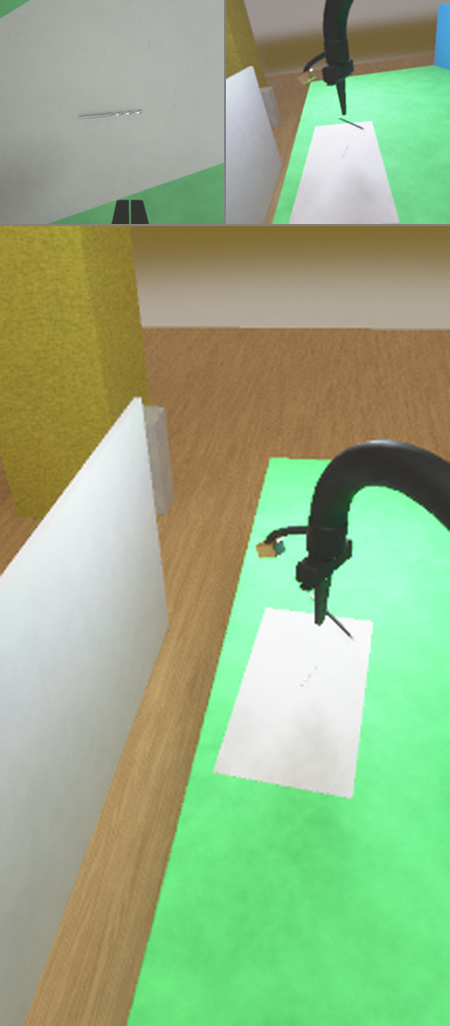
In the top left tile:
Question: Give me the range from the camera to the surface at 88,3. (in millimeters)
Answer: I'd say 182 mm.

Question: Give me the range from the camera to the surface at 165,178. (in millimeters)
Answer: I'd say 245 mm.

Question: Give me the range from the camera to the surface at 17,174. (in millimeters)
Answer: I'd say 256 mm.

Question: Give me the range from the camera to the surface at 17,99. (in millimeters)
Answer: I'd say 219 mm.

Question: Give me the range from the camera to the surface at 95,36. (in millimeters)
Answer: I'd say 191 mm.

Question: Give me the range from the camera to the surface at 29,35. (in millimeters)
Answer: I'd say 195 mm.

